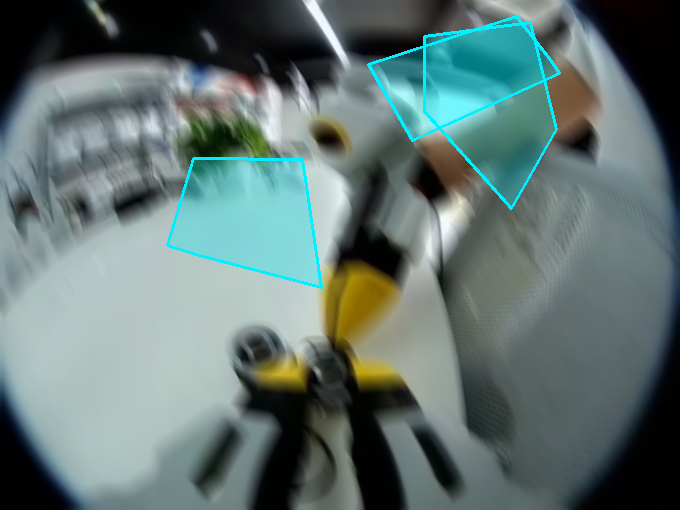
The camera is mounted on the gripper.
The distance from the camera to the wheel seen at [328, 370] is 12 centimetres.
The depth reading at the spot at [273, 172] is 69 centimetres.
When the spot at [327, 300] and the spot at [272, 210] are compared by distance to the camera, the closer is the spot at [327, 300].
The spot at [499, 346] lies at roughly 15 centimetres from the camera.
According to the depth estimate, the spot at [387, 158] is 16 centimetres from the camera.
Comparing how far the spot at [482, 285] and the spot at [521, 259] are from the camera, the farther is the spot at [482, 285].
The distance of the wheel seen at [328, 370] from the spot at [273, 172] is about 69 centimetres.
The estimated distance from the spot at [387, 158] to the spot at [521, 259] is 15 centimetres.
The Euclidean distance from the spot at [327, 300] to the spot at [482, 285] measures 16 centimetres.
